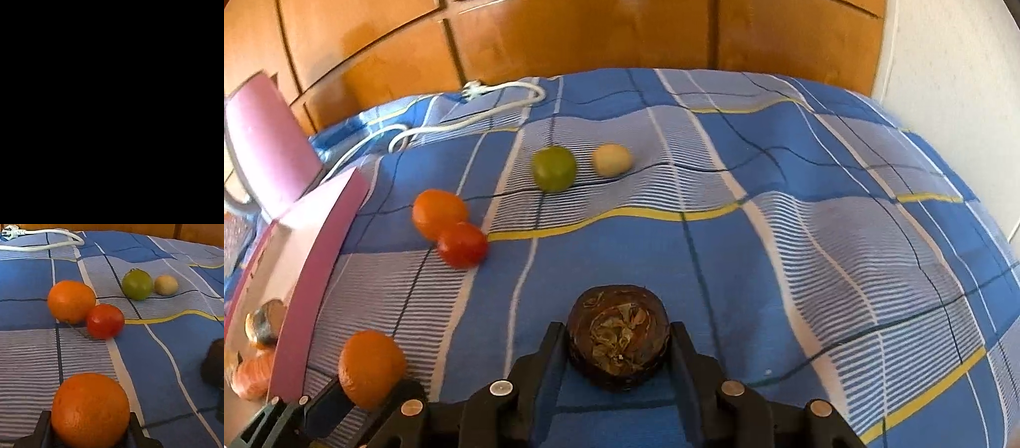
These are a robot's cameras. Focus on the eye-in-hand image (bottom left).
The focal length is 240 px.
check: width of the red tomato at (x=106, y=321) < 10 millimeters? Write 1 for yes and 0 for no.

0

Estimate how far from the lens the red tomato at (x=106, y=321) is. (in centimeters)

17.9 centimeters

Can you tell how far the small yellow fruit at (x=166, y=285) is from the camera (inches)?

9.8 inches

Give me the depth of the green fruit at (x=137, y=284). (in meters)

0.233 meters

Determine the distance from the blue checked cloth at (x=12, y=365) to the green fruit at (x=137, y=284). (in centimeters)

15.0 centimeters

